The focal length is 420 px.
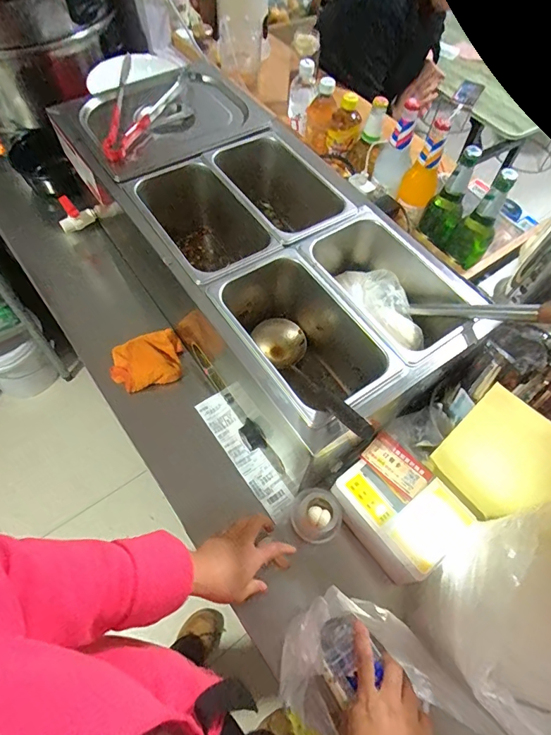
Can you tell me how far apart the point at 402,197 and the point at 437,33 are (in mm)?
1102

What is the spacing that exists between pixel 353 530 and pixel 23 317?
124.3cm

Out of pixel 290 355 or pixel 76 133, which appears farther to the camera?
pixel 76 133

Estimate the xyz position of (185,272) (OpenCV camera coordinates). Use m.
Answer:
(-0.132, -0.139, 0.619)

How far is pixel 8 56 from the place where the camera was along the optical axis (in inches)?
41.90

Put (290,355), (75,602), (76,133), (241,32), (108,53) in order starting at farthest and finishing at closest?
(108,53) → (241,32) → (76,133) → (290,355) → (75,602)

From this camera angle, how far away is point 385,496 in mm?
606

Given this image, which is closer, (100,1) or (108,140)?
(108,140)

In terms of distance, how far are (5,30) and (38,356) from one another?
3.332 ft

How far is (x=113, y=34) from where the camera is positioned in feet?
3.744

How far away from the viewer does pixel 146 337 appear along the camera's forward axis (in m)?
0.811

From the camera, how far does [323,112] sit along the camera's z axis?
0.888 meters

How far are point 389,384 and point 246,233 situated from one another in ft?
1.592

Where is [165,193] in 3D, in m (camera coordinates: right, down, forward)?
(-0.195, -0.307, 0.747)

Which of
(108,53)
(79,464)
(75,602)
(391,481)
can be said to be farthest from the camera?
(79,464)

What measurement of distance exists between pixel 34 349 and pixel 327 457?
1.282 m

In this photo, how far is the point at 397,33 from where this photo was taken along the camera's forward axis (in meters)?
1.215

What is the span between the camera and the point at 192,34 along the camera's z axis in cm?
123.9

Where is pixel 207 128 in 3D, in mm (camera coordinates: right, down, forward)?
(-140, -491, 870)

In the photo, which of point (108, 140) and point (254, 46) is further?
point (254, 46)

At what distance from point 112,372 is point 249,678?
97.9 cm

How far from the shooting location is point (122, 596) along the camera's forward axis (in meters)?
0.406

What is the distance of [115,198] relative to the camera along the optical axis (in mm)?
973
